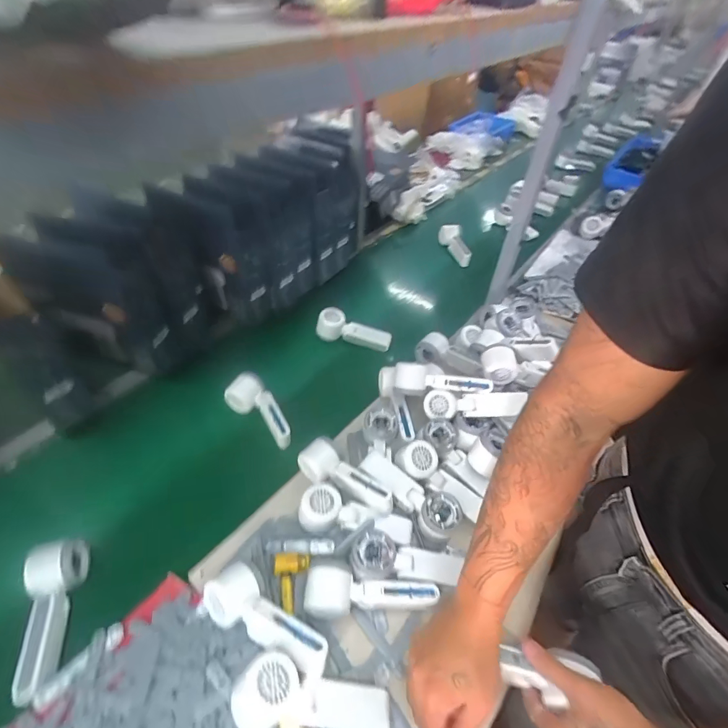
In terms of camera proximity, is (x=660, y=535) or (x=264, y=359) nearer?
(x=660, y=535)

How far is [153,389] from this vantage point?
2.455ft

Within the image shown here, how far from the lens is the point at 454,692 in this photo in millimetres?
411

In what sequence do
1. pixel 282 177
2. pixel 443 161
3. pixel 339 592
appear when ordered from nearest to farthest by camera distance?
pixel 339 592
pixel 282 177
pixel 443 161

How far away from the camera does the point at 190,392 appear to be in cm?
75.5

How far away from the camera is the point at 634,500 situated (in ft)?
1.374

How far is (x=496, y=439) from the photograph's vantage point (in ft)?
2.068

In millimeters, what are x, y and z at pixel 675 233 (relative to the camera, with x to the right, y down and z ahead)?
(185, -78, 232)

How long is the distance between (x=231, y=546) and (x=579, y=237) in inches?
53.01

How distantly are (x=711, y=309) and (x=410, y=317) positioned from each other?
48.36 inches

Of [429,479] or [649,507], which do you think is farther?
[429,479]

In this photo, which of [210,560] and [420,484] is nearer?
[210,560]

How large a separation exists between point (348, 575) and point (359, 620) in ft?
0.205

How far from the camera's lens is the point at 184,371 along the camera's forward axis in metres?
0.784

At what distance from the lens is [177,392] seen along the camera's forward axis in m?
0.747

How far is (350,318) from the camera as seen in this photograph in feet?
4.180

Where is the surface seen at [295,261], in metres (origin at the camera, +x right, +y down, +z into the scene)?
(-0.158, -0.237, 0.902)

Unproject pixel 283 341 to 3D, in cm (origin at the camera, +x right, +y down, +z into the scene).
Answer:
(-17.8, -5.0, 86.3)

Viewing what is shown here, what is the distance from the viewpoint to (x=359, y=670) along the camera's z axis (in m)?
0.464

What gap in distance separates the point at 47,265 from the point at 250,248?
1.102 feet

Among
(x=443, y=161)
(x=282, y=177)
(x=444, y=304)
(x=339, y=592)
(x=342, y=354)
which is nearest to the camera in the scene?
(x=339, y=592)

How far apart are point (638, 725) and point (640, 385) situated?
337 millimetres

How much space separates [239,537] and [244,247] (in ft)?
1.788
